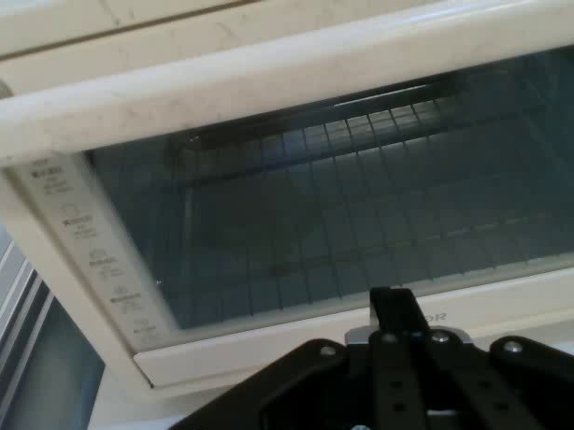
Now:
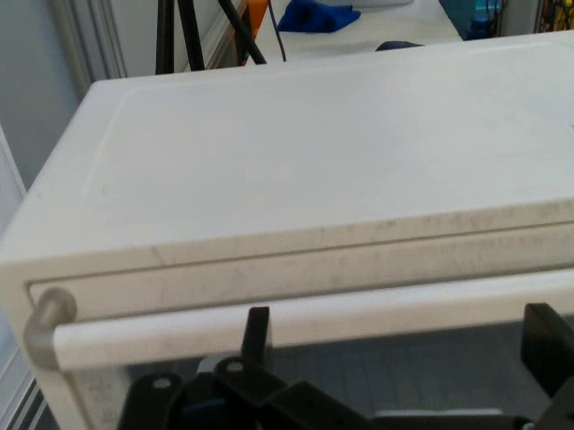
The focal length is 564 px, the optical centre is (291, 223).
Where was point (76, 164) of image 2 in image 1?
out of view
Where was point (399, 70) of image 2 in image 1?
out of view
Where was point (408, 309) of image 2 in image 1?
[474, 25]
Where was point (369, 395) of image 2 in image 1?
[407, 233]
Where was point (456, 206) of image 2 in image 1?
out of view
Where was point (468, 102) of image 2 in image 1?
out of view
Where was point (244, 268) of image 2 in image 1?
[231, 21]
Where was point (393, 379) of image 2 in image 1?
[433, 214]
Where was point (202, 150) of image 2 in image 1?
out of view
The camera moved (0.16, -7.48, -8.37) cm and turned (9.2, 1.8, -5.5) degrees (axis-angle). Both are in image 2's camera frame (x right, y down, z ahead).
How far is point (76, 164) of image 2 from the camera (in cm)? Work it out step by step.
In image 1: out of view, so can't triangulate
Depth by eye: about 41.7 cm
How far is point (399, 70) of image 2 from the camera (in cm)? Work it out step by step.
In image 1: out of view, so can't triangulate
Depth by eye: about 53.2 cm
